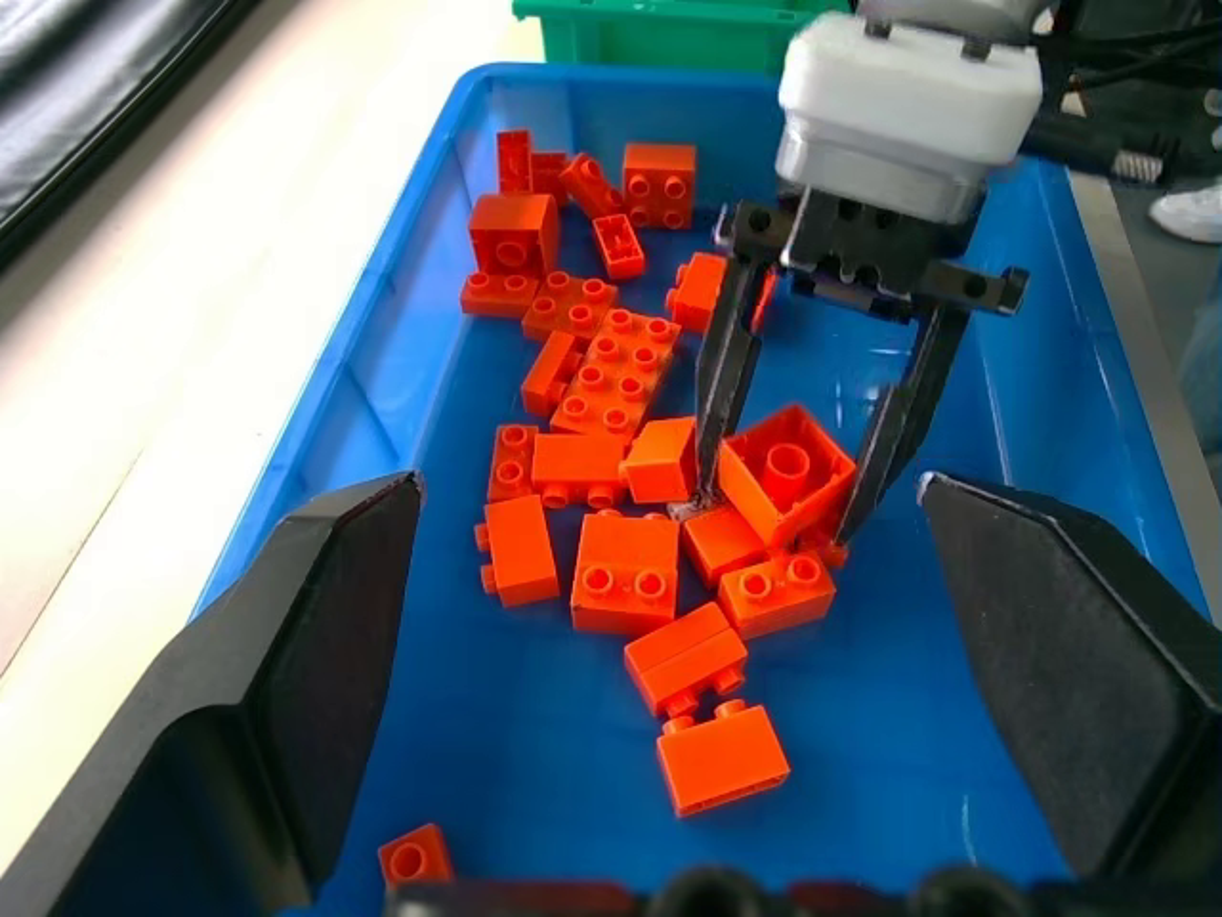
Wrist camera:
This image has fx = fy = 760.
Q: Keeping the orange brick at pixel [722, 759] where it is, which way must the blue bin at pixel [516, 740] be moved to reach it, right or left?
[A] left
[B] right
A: B
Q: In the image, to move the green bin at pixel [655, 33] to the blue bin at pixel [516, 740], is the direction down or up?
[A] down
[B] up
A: A
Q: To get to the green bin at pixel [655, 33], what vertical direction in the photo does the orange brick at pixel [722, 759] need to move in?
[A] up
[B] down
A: A
